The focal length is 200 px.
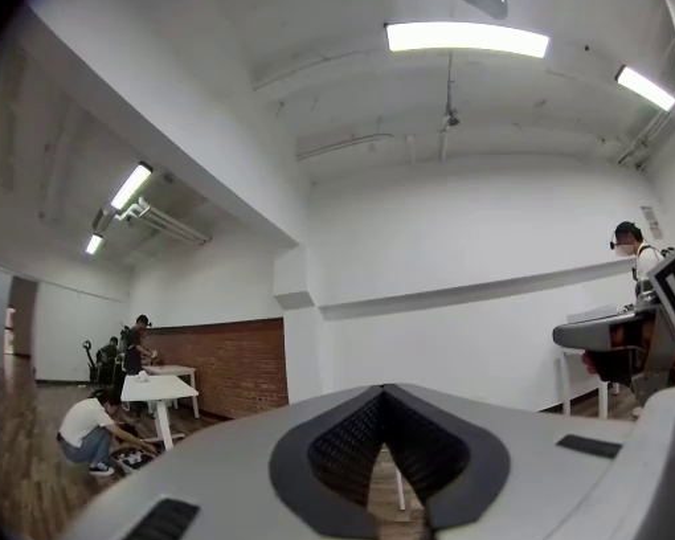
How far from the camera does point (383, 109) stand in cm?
176.4

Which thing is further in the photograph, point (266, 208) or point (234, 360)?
point (234, 360)

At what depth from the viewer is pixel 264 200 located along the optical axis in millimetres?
1654

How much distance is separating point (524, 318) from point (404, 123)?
7.793ft

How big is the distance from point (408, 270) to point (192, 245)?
3.66 m

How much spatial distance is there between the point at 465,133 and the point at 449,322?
2090 mm

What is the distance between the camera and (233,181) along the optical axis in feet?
4.39

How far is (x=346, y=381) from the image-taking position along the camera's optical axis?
1.86 meters

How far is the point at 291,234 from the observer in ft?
6.64

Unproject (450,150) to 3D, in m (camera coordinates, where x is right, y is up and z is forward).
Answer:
(1.273, 1.461, 1.963)

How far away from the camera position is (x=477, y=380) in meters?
1.42

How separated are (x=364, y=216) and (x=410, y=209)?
19.88 inches

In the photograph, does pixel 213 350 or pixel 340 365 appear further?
pixel 213 350

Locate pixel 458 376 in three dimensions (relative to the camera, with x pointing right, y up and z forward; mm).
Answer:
(1116, -1001, 1496)

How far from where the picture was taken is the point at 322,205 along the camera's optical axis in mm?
2406

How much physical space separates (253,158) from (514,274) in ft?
8.31

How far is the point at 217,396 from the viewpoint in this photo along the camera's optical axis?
2.35 meters

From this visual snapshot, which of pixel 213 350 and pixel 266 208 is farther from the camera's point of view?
pixel 213 350

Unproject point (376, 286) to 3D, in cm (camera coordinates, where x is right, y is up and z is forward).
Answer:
(37.2, -15.7, 188.2)

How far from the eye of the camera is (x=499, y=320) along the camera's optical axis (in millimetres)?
1503

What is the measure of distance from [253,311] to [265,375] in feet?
2.56
